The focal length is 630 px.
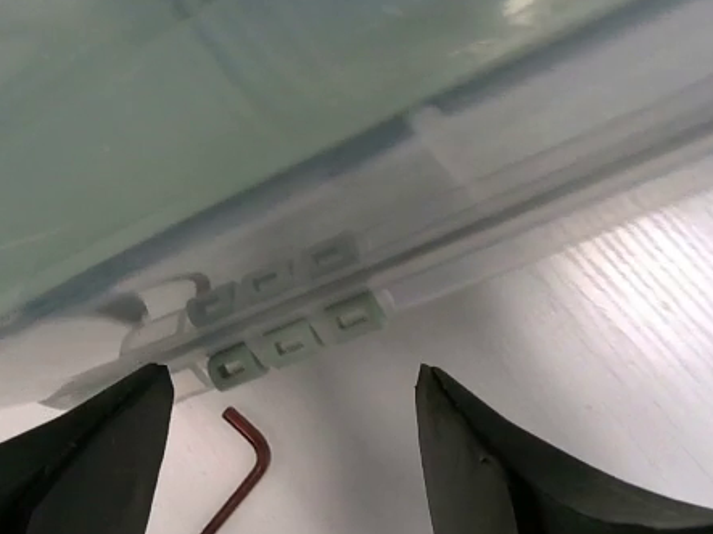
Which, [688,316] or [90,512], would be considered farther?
[688,316]

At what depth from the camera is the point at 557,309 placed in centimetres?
26.6

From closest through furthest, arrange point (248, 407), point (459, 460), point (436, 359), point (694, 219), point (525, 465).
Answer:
1. point (525, 465)
2. point (459, 460)
3. point (694, 219)
4. point (436, 359)
5. point (248, 407)

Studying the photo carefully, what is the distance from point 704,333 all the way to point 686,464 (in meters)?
0.053

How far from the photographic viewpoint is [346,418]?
11.46 inches

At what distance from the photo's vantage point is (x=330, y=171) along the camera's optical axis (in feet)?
0.841

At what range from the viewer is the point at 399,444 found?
285 millimetres

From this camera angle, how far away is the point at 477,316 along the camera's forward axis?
274mm

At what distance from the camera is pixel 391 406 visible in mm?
285

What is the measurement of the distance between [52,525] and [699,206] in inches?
9.81

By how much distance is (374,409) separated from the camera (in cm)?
28.8

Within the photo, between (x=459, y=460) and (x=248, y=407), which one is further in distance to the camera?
(x=248, y=407)

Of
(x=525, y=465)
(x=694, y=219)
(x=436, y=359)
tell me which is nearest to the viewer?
(x=525, y=465)

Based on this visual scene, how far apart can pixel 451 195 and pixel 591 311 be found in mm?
74

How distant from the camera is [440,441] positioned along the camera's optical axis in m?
0.126

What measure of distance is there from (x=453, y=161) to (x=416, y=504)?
154mm

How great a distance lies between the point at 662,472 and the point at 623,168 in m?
0.124

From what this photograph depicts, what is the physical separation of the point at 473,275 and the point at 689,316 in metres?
0.085

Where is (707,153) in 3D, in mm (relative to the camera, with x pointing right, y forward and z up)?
(133, 250, 43)

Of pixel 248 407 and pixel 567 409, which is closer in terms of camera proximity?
pixel 567 409

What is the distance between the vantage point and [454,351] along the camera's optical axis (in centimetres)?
27.7

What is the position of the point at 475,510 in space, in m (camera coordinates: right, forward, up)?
(0.019, 0.098, -0.038)

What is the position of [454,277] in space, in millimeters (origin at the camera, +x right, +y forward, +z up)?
(42, 276, -5)
